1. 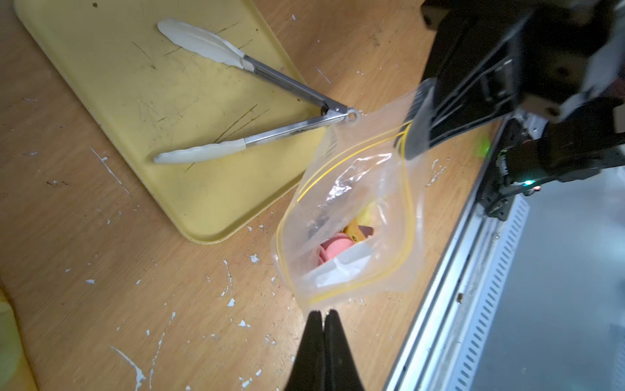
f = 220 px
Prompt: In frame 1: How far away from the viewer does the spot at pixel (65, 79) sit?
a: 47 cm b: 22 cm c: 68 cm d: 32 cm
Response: b

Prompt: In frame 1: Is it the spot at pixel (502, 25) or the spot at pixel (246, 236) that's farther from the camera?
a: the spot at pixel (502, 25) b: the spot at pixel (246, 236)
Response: b

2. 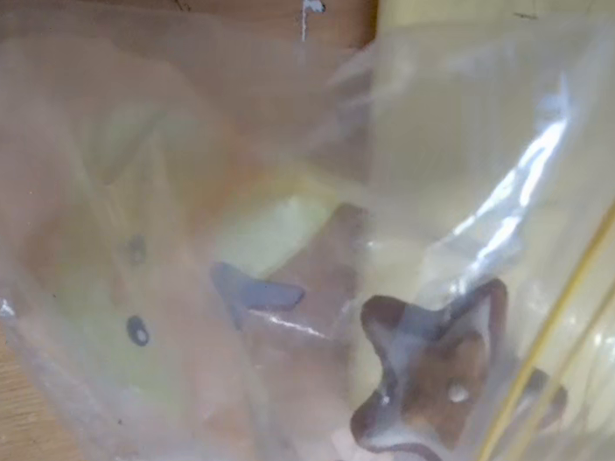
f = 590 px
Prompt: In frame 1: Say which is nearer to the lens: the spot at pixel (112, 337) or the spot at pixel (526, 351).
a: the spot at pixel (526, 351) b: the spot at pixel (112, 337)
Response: b

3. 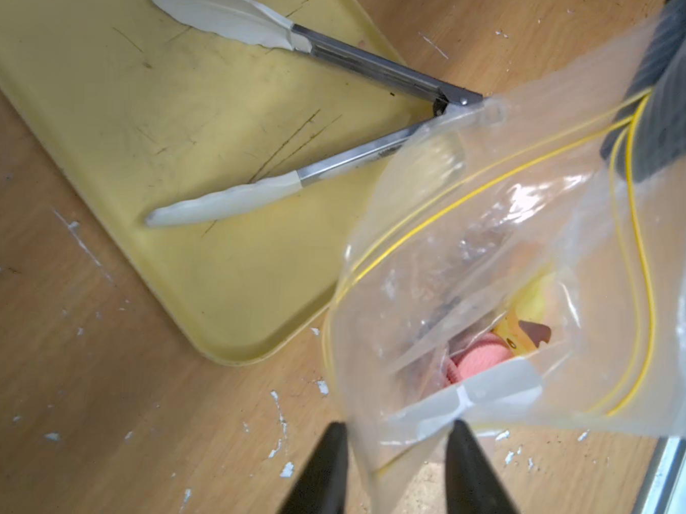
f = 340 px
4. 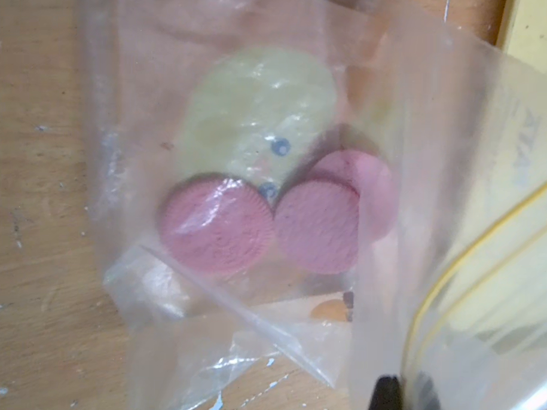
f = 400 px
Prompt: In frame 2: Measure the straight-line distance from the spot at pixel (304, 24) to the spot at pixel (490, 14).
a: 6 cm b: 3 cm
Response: a

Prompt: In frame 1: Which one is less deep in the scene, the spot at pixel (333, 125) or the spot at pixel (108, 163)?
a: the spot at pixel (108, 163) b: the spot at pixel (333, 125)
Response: a

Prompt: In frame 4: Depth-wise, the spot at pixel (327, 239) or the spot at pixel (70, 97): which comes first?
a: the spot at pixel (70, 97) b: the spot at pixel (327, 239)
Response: a

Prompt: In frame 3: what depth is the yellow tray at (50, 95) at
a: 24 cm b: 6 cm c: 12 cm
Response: a

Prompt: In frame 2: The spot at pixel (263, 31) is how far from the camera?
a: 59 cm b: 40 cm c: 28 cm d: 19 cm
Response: d

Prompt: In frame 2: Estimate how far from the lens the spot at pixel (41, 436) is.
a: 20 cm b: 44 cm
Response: a

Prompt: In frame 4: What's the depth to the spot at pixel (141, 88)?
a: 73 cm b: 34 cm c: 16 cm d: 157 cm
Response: c

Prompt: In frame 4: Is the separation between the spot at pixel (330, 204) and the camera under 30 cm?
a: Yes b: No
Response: a

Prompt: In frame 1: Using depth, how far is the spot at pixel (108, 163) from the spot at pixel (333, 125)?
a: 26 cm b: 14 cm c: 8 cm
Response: a

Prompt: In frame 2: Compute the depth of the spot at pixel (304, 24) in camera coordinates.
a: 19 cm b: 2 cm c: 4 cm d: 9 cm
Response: a

